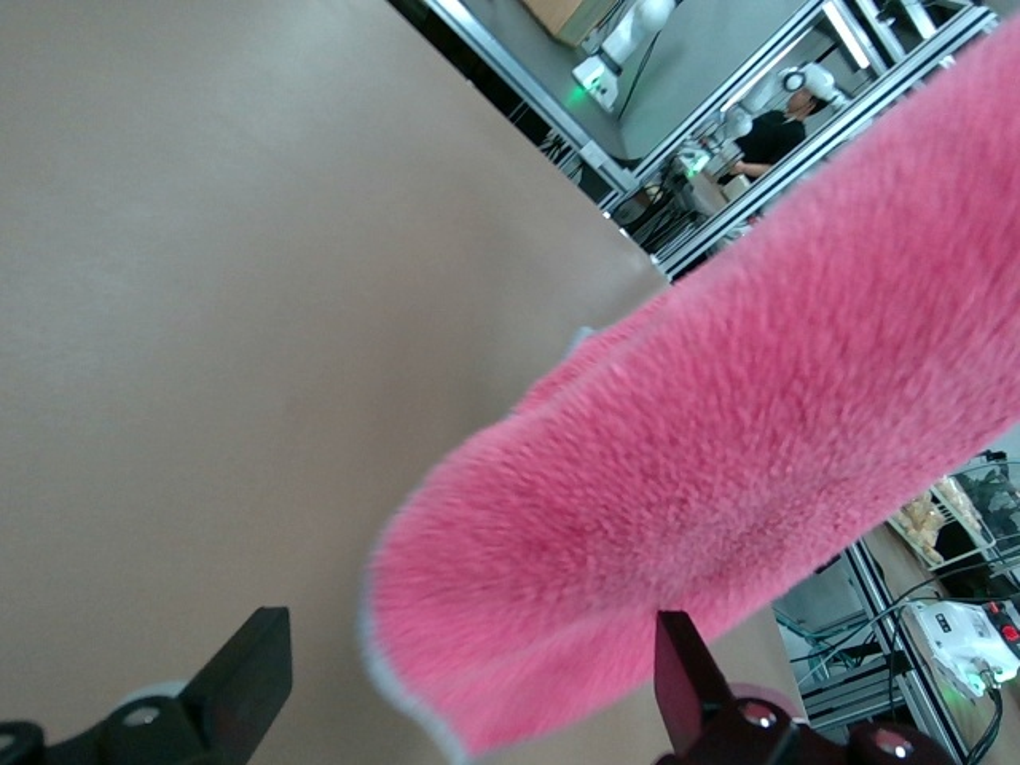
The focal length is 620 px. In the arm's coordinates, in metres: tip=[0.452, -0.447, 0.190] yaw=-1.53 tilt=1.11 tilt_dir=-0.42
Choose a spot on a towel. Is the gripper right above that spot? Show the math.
Towel: at (724, 437)
Going straight down, the gripper lands at: (411, 661)
Offset right in the image ≈ 0.028 m
Offset up in the image ≈ 0.035 m
Image right, in the arm's axes = (cos(yaw), sin(yaw)) = (cos(-1.53), sin(-1.53)) = (0.041, -0.999)
Image up, in the arm's axes = (-sin(yaw), cos(yaw)) = (0.999, 0.041)
Move = offset right * image right + offset up * image up = 0.028 * (0.041, -0.999) + 0.035 * (0.999, 0.041) = (0.036, -0.027) m
Goal = tip + move = (0.452, -0.447) + (0.036, -0.027) = (0.488, -0.474) m
Length of the move = sqrt(0.036^2 + (-0.027)^2) = 0.045 m
Lined up (within 0.02 m)? 0.045 >= 0.02, so no
